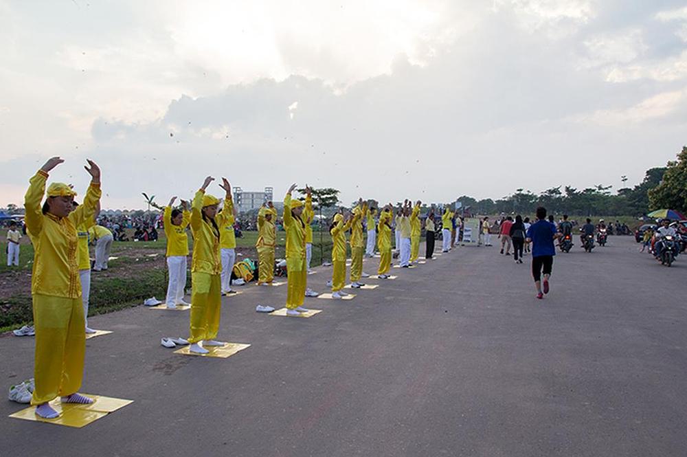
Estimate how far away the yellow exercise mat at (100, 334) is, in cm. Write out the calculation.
Edge pixels: (86, 336), (112, 331)
Physical size ≈ 39.0 cm
Apparent size = √((112 − 86)² + (336 − 331)²) = 26 px
Focal length ≈ 520 px
Distance from the camera = focal length × physical size ÷ apparent size = 520 × 39.0 ÷ 26 = 780.0 cm
